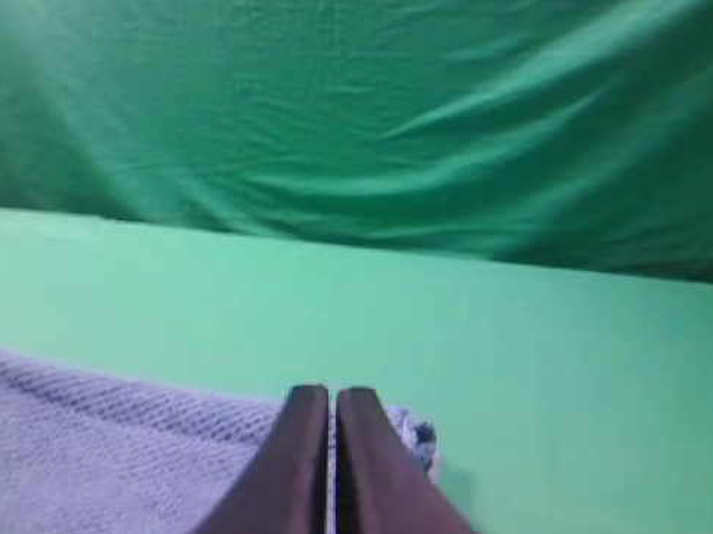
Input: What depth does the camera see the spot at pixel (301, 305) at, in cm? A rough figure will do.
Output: Around 74 centimetres.
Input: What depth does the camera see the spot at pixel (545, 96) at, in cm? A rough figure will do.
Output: Around 75 centimetres.
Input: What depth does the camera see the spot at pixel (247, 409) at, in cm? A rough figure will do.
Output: Around 54 centimetres.
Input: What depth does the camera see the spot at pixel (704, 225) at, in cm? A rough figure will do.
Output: Around 76 centimetres.
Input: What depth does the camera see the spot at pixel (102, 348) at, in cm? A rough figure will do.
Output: Around 68 centimetres.
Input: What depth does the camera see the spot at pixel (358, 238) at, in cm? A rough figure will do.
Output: Around 89 centimetres.
